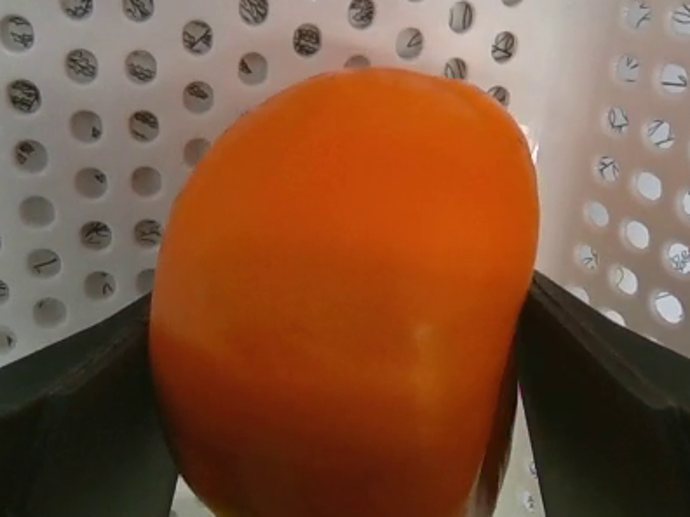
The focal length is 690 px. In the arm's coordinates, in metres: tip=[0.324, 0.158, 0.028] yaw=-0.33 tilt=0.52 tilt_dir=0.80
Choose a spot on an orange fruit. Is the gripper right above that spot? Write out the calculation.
Orange fruit: at (347, 321)
Where the gripper would land: (358, 285)
Gap right in the picture ≈ -0.013 m
Gap up in the picture ≈ 0.021 m (as if seen from straight overhead; perspective puts the point's pixel below the landing spot)
Picture right, in the arm's axes = (cos(yaw), sin(yaw)) = (cos(-0.33), sin(-0.33)) = (0.946, -0.324)
Picture up, in the arm's axes = (-sin(yaw), cos(yaw)) = (0.324, 0.946)
Move = gap right × picture right + gap up × picture up = -0.013 × (0.946, -0.324) + 0.021 × (0.324, 0.946) = (-0.005, 0.024) m
New position = tip + move = (0.324, 0.158) + (-0.005, 0.024) = (0.319, 0.182) m
Length of the move = √((-0.005)² + 0.024²) = 0.025 m
Lined up (within 0.02 m)? 0.025 ≥ 0.02, so no
